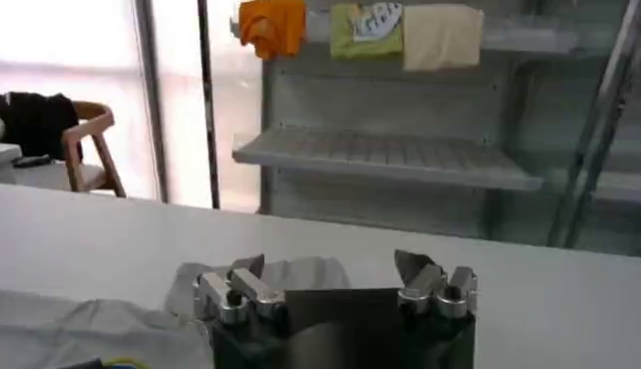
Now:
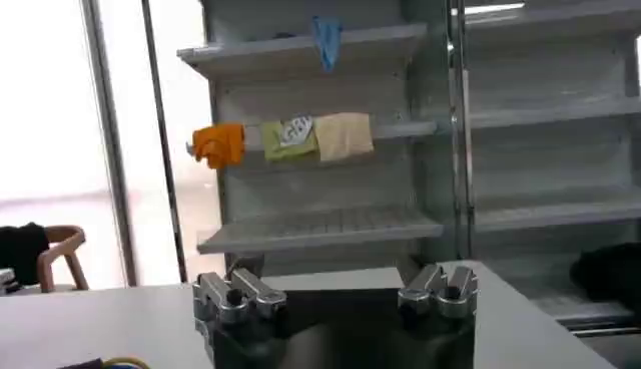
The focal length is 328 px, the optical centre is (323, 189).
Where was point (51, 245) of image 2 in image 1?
[80, 121]
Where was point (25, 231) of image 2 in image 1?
[53, 102]
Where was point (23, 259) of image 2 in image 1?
[50, 131]
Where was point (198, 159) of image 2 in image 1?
[243, 43]
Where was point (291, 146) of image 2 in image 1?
[368, 43]
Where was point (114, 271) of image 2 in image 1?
[144, 159]
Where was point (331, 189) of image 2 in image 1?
[396, 108]
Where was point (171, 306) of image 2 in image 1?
[191, 251]
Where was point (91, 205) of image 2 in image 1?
[122, 83]
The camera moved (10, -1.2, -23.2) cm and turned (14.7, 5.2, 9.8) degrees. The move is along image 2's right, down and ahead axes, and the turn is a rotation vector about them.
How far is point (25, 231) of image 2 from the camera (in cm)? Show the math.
Same point in image 1: (53, 102)
Lens distortion: small
With the camera's turn undone = (53, 102) rotated by (-14.7, -5.2, -9.8) degrees = (0, 237)
Disparity in x = 0 − 25 = -25 px
Pixels from centre = 0 − 323 = -323 px
Depth = (focal length × move right − pixels from centre × move ahead) / disparity = (328 × 10 − (-323) × (-23.2)) / (-25) = (3280 − 7493.6) / (-25) = -4213.6 / (-25) = 168.5 cm
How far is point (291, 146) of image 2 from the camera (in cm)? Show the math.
Same point in image 1: (368, 43)
Lens distortion: small
With the camera's turn undone = (368, 43) rotated by (-14.7, -5.2, -9.8) degrees = (319, 133)
Disparity in x = 319 − 291 = 28 px
Pixels from centre = 319 − 323 = -4 px
Depth = (focal length × move right − pixels from centre × move ahead) / disparity = (328 × 10 − (-4) × (-23.2)) / 28 = (3280 − 92.8) / 28 = 3187.2 / 28 = 113.8 cm
